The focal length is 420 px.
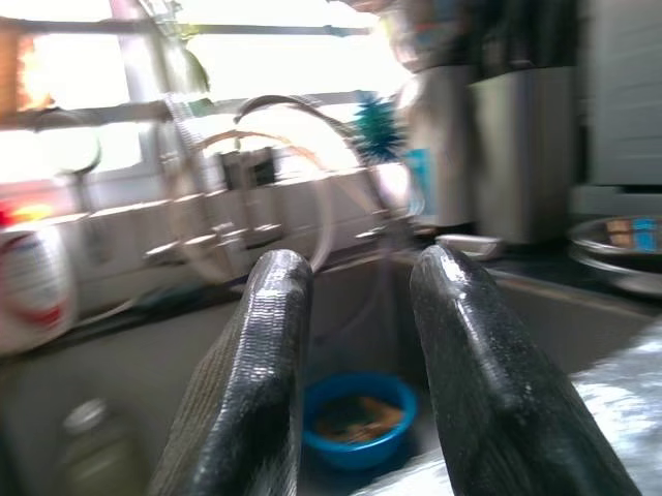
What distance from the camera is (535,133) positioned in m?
0.516

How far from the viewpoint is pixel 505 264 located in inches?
19.77

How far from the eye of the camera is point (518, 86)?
1.656ft

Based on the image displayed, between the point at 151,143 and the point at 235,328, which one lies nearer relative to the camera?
the point at 235,328

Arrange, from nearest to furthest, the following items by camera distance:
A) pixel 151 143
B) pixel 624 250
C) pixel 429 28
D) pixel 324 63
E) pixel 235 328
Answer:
1. pixel 235 328
2. pixel 624 250
3. pixel 151 143
4. pixel 429 28
5. pixel 324 63

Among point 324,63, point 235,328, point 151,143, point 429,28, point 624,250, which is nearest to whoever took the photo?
point 235,328

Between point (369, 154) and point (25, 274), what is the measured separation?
40.2 centimetres

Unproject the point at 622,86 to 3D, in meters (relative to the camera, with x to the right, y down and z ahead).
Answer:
(0.478, -0.267, 0.671)

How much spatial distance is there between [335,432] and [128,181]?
43.6 cm

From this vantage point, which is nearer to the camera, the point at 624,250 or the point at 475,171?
the point at 624,250

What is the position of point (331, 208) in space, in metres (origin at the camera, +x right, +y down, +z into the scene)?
(-0.003, -0.061, 0.641)

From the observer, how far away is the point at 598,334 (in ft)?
1.242

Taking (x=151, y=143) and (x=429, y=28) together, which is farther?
(x=429, y=28)

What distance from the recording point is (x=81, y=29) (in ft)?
1.642

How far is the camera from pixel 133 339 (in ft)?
1.592

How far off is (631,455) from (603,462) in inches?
5.98

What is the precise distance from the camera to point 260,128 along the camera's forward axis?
0.548m

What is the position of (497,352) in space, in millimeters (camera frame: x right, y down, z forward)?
(25, 16, 62)

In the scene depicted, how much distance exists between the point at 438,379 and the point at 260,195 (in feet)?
1.696

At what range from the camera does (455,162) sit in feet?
1.909

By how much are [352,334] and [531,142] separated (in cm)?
37.1

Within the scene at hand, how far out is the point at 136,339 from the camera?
1.594 feet

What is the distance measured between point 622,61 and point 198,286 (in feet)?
2.463
